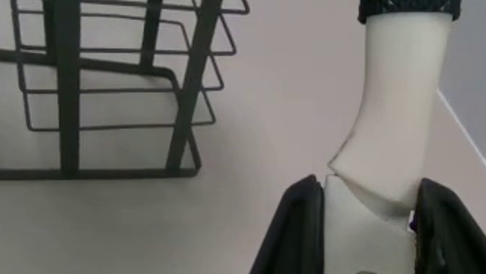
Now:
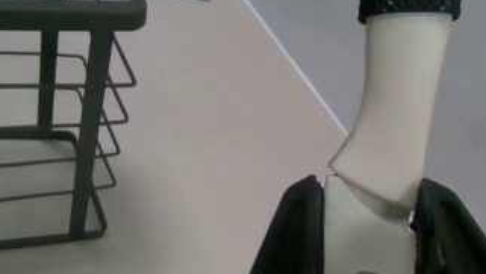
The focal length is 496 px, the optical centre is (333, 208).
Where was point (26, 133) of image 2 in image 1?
[131, 65]
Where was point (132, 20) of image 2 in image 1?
out of view
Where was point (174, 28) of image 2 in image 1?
out of view
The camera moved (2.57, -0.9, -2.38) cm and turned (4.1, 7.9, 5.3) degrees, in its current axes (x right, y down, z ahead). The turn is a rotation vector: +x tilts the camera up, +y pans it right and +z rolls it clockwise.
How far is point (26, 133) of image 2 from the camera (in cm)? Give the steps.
Same point in image 1: (131, 65)
Lens distortion: small
With the camera's turn undone = (131, 65) rotated by (-4.1, -7.9, -5.3) degrees = (39, 117)
Disparity in y = 117 - 133 = -16 px
Pixels from centre = 117 - 208 = -91 px
Depth = (focal length * move down - pixels from centre * move ahead) / disparity = (496 * (-0.9) - (-91) * (-2.38)) / (-16) = (-446.4 - 216.58) / (-16) = -662.98 / (-16) = 41.4 cm
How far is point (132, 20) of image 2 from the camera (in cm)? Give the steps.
Same point in image 1: out of view, so can't triangulate
Depth: about 25.3 cm
